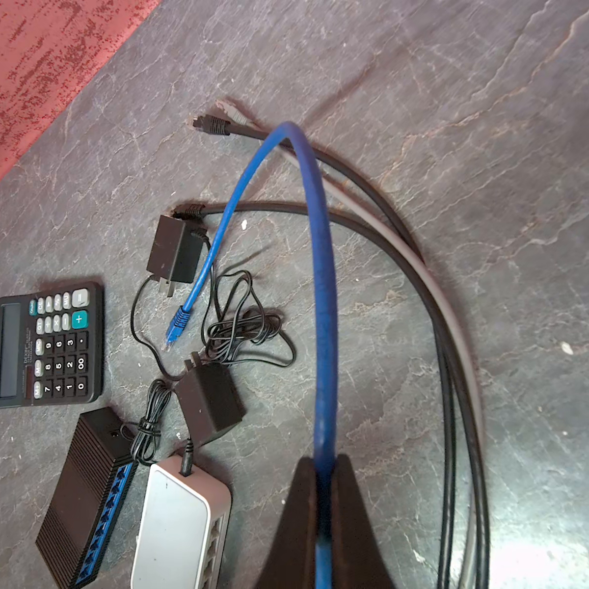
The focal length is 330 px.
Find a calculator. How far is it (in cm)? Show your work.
Position in the image: (46, 332)
Edges: (44, 291), (47, 404)
Size in the image = sqrt((47 - 44)**2 + (404 - 291)**2) = 113 px
Actual size ~ 11.8 cm
Distance = focal length * actual size / size in the image = 330 * 11.8 / 113 = 34.5 cm
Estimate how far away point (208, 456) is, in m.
0.274
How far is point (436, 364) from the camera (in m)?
0.200
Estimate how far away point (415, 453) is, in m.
0.201
